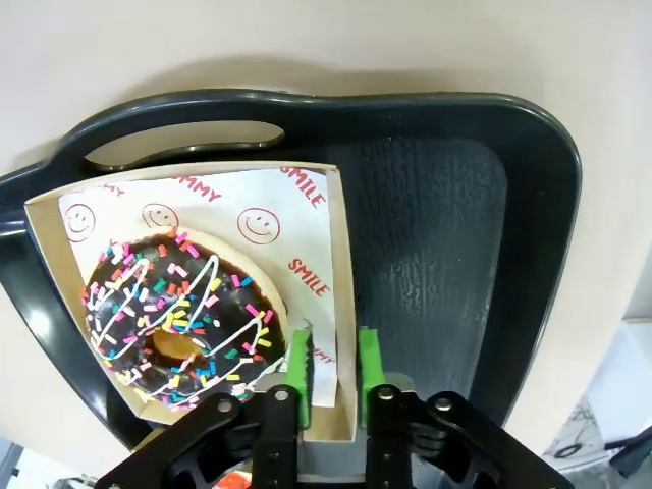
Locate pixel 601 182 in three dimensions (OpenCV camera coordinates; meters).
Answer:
(0.119, -0.031, 0.130)

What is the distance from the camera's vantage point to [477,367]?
19.0cm

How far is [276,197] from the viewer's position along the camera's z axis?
13.2 centimetres

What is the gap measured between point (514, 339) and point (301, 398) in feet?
0.359

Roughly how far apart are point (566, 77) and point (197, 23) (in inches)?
5.44

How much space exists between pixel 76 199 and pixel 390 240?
14.1 cm

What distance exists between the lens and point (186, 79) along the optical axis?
121mm

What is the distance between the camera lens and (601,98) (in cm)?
11.0

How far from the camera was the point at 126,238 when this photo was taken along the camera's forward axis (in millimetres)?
142

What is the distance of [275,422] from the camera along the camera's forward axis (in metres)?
0.088

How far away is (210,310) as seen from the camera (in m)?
0.134

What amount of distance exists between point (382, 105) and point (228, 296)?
0.282ft

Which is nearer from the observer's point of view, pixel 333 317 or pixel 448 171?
pixel 448 171

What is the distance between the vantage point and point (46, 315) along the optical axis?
183 millimetres

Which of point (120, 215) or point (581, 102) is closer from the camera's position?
point (581, 102)

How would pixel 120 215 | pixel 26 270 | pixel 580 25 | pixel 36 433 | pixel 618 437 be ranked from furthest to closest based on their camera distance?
1. pixel 618 437
2. pixel 36 433
3. pixel 26 270
4. pixel 120 215
5. pixel 580 25

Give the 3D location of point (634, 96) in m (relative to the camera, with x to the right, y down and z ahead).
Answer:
(0.126, -0.065, 0.106)

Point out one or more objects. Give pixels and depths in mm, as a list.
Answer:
- box wall (345,307): 147 mm
